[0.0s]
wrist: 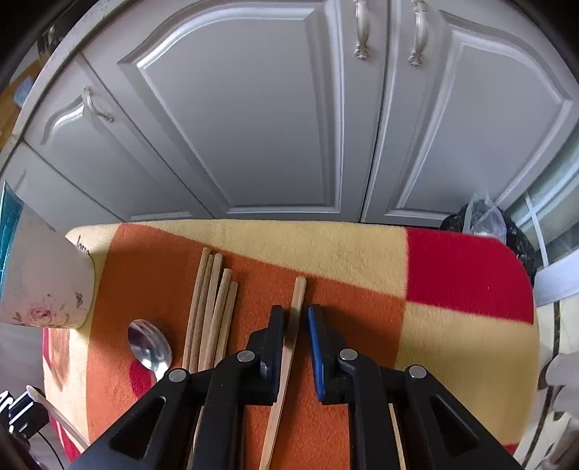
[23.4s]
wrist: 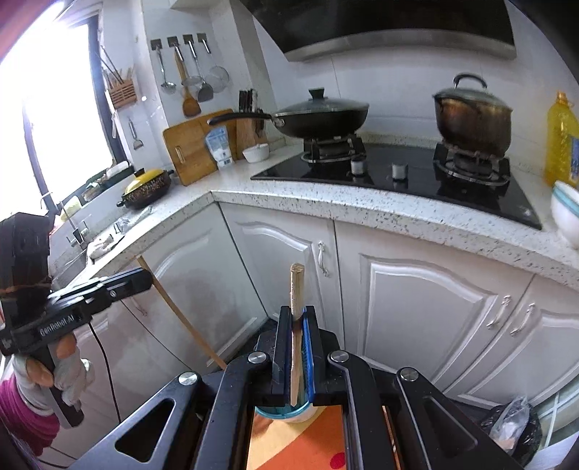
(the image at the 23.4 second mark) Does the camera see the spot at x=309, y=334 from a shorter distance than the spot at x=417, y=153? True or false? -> true
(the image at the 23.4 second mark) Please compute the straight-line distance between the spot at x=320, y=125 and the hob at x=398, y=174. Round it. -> around 11 in
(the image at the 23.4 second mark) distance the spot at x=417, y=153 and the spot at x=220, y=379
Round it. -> around 30 in
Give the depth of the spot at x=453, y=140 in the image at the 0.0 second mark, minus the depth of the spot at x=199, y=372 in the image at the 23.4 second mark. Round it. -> -22 in
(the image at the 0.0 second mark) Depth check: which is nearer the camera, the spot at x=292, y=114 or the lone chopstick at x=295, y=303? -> the lone chopstick at x=295, y=303
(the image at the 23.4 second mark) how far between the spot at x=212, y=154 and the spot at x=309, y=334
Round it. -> around 38 in
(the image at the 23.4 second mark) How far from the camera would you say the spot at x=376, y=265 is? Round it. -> around 18 in
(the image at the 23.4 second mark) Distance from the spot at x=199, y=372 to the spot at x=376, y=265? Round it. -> around 34 in
